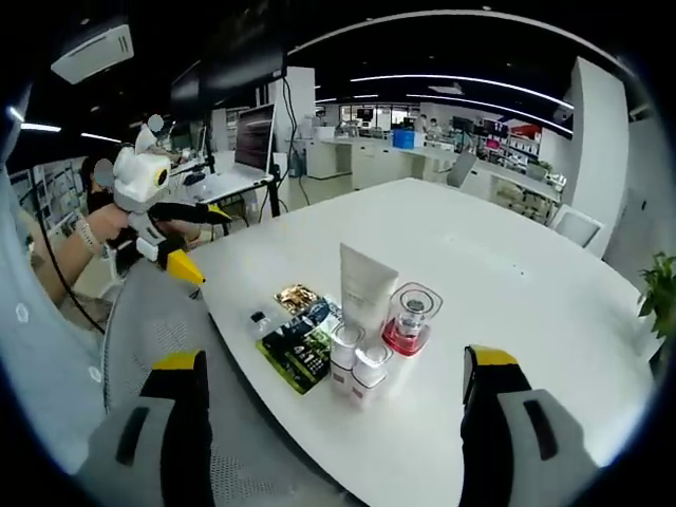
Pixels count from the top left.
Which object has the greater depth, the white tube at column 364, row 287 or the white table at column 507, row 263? the white table
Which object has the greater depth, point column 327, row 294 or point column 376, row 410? point column 327, row 294
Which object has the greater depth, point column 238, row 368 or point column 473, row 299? point column 473, row 299
